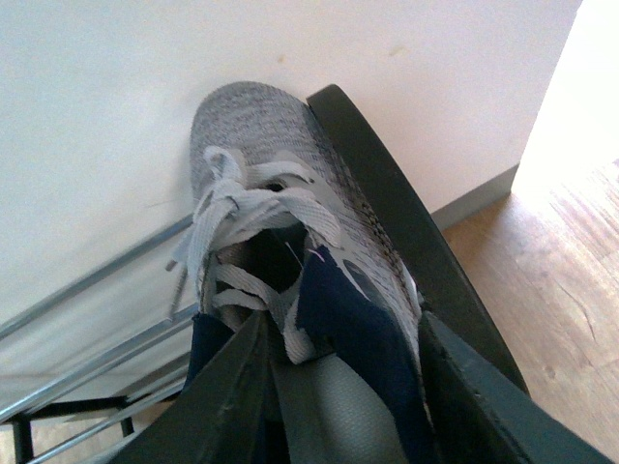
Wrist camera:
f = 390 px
Input: What depth does the camera see the point at (551, 357) at? Tell me briefly.
Output: Measured from the camera, the point at (551, 357) is 593mm away.
Input: Is distance camera to the point at (604, 424) smaller than 1000mm? Write 1 for yes and 0 for no.
Output: 1
Input: Tell me the distance from the camera to the point at (426, 416). Answer in a sentence.
Output: The camera sees the point at (426, 416) at a depth of 89mm.
Input: Depth to the point at (204, 380), please. Answer in a sentence.
Output: The z-distance from the camera to the point at (204, 380) is 72mm.
Input: The point at (604, 251) vs the point at (429, 327): is the first one farther from the camera? Write 1 for yes and 0 for no.
Output: 1
Input: Compute the norm of the vector from the point at (426, 416) to the point at (429, 327). Answer in a sentence.
Output: A string stretched from the point at (426, 416) to the point at (429, 327) would measure 21mm.
